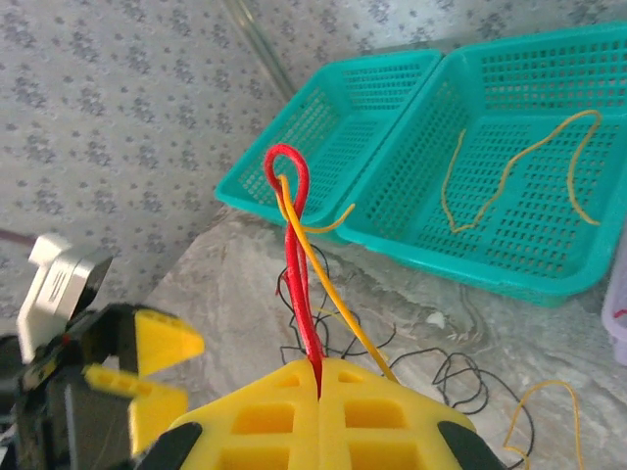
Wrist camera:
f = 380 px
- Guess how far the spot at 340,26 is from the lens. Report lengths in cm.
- 69.9 cm
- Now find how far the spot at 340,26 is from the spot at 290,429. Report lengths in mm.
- 756 mm
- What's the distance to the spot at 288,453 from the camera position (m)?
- 0.058 m
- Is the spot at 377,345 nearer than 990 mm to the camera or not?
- yes
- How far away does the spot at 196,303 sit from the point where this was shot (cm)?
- 64.7 cm
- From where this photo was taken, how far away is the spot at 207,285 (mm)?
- 661 mm
